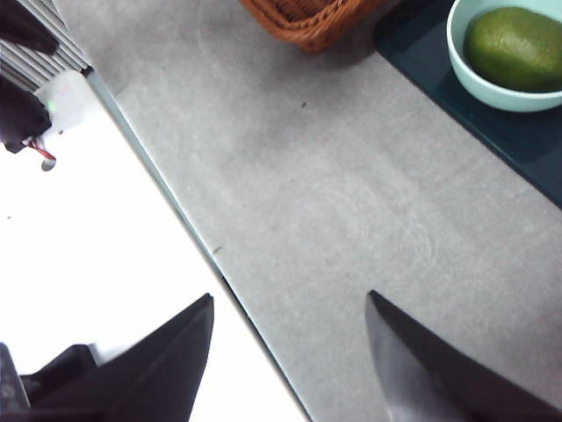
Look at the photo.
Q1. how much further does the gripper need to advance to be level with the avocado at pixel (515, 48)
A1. Counting only the direction the gripper points, the avocado at pixel (515, 48) is ahead of the jaw tips by 20.9 cm.

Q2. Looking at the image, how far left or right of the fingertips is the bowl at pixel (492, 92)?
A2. I need to move sideways to line up with the bowl at pixel (492, 92), and the move is 14.8 cm right.

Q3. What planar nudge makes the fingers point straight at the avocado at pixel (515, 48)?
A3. The planar move that aligns the end effector with the avocado at pixel (515, 48) is 16.6 cm right and 7.7 cm up.

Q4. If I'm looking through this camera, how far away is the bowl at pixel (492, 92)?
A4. The depth of the bowl at pixel (492, 92) is 28.9 cm.

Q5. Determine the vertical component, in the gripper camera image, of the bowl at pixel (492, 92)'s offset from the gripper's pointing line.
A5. In the wrist camera image, the vertical offset of the bowl at pixel (492, 92) from the gripper's pointing line is 4.7 cm up.

